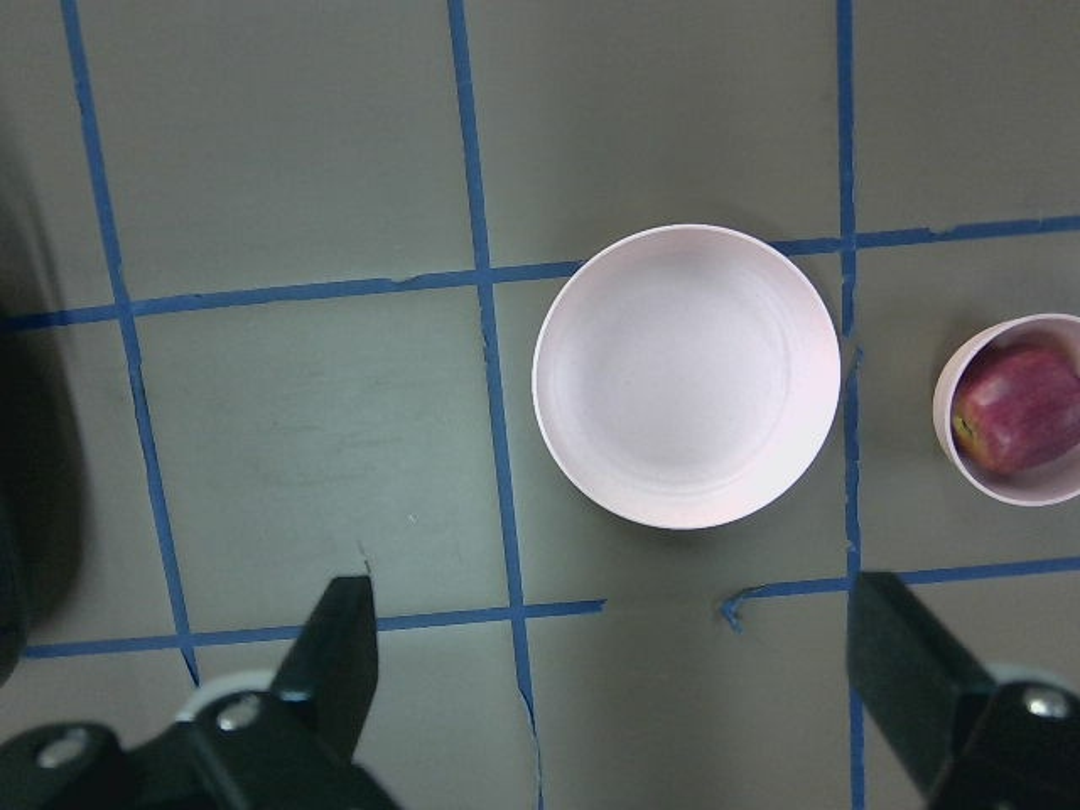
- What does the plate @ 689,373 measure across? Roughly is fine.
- Approximately 20 cm
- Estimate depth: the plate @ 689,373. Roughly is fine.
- Approximately 52 cm
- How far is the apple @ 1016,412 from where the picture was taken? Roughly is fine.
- Approximately 47 cm
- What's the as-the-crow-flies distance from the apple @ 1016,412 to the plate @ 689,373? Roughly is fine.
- Approximately 20 cm
